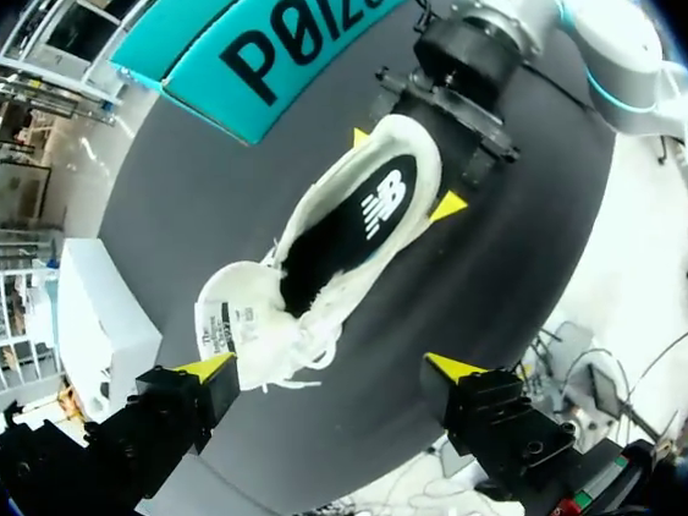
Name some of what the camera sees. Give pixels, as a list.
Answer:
- bared dark insole [356, 223]

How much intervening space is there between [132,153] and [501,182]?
0.60m

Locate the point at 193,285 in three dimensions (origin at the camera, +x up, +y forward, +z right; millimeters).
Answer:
(-37, 308, -204)

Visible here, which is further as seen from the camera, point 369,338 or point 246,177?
point 246,177

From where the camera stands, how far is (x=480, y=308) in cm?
24.0

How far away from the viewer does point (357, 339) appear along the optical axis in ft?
0.87

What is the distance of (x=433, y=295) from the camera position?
250mm

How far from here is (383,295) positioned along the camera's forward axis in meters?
0.26

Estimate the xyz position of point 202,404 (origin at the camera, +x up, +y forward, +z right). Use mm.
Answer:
(-50, 68, -48)

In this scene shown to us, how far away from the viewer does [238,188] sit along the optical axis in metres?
0.29

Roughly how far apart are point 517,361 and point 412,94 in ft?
0.99

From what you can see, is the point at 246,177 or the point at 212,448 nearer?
the point at 246,177

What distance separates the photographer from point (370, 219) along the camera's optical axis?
0.22 metres

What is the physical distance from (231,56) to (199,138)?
180mm

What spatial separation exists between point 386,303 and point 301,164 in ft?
0.58

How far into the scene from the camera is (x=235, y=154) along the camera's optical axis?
29.1 centimetres

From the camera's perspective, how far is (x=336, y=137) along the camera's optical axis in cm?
26.6

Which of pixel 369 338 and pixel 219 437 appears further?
pixel 219 437
